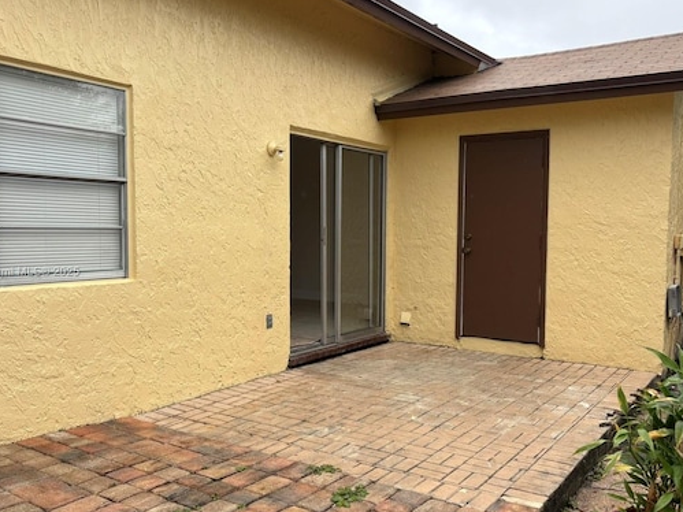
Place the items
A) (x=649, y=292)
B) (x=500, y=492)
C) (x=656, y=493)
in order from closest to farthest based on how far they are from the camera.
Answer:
(x=656, y=493)
(x=500, y=492)
(x=649, y=292)

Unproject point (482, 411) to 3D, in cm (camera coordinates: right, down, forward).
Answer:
(109, 120, 478)

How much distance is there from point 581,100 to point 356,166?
2.45m

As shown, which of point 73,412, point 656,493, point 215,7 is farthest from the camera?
point 215,7

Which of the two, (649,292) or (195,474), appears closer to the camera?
(195,474)

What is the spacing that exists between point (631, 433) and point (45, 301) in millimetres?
3477

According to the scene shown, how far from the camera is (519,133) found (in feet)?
22.5

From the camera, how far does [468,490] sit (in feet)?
10.9

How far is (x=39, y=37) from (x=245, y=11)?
6.50 ft

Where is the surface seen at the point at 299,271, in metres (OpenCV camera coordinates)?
(-0.58, 0.22, 8.53)

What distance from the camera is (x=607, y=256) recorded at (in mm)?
6390

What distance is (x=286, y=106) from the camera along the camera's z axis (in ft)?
19.6

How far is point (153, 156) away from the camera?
4.74m

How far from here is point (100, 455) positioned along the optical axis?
376cm

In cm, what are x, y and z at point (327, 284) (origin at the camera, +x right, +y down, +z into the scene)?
(-15, 31, 681)

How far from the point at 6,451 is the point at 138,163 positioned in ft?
6.98

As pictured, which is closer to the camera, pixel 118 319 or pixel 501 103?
pixel 118 319

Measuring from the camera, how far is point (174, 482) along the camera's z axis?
11.0 ft

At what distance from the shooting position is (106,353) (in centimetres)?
441

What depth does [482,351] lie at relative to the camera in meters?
7.16

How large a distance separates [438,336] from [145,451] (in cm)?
434

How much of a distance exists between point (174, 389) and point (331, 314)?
7.71 feet

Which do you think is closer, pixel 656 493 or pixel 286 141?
pixel 656 493
